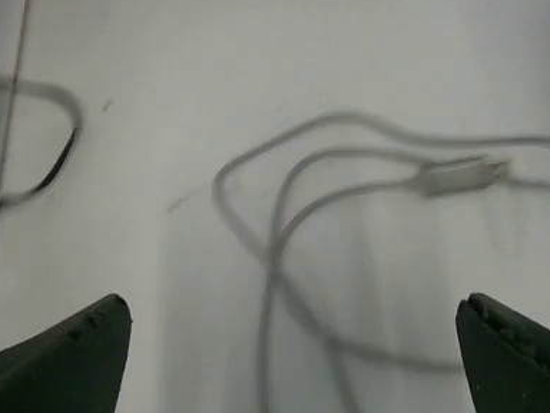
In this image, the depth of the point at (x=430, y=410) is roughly 0.261 meters.
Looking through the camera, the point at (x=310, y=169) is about 0.330 meters away.
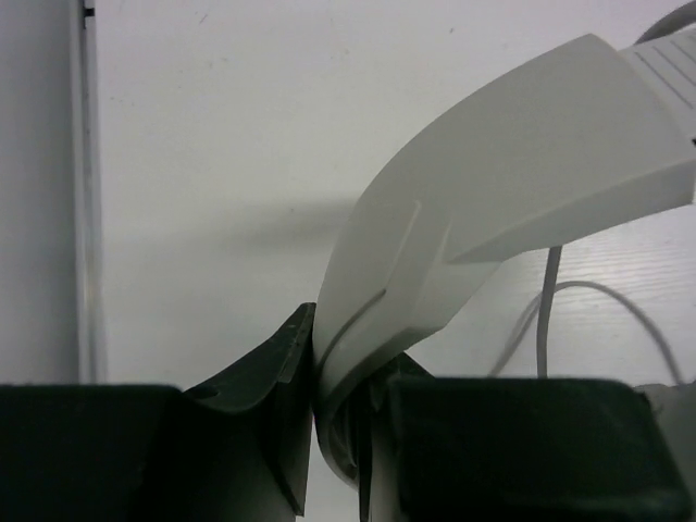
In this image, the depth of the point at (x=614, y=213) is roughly 0.059 meters.
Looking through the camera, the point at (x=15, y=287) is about 0.402 meters away.
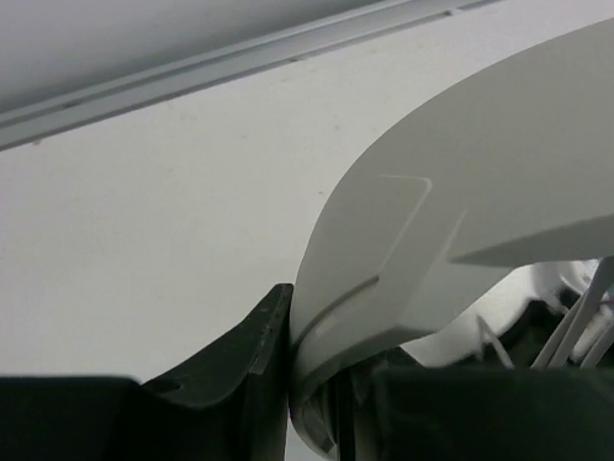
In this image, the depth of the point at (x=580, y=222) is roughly 0.062 meters.
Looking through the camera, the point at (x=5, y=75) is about 0.557 meters away.
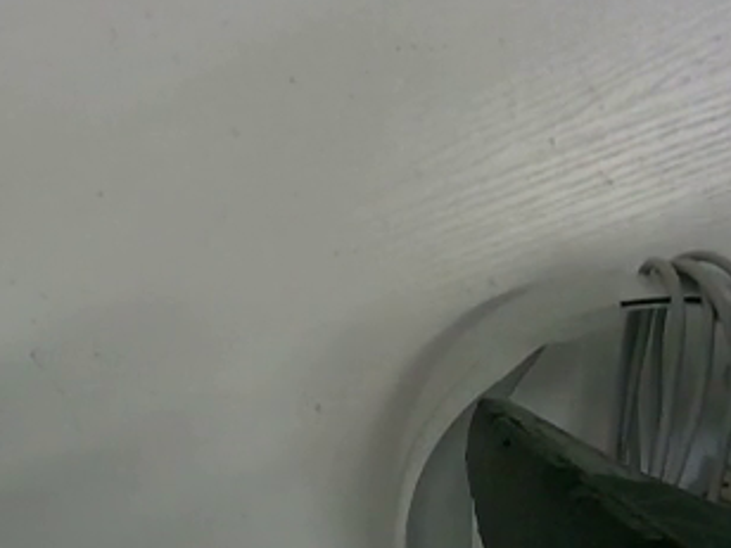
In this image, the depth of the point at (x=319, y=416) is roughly 0.389 meters.
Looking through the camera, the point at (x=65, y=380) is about 0.388 meters away.
